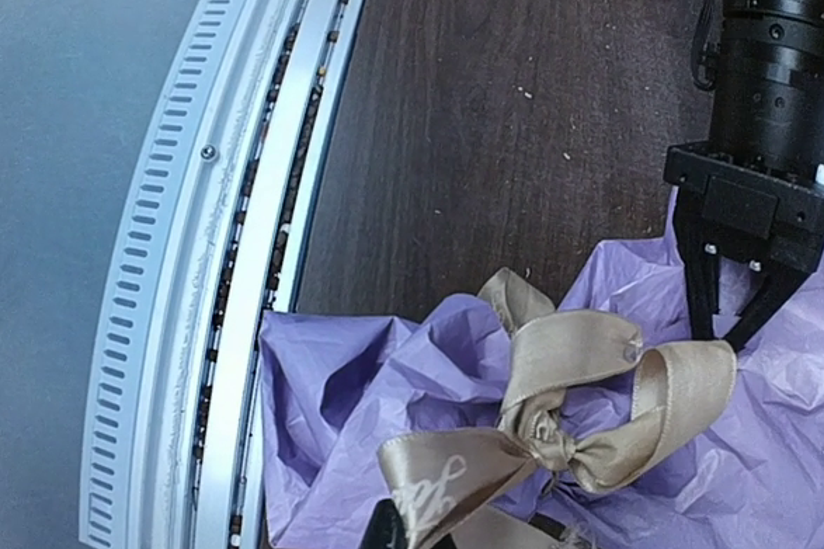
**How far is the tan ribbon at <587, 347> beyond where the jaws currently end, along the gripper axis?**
Around 5.7 centimetres to go.

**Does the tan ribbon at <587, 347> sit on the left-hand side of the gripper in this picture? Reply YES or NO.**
NO.

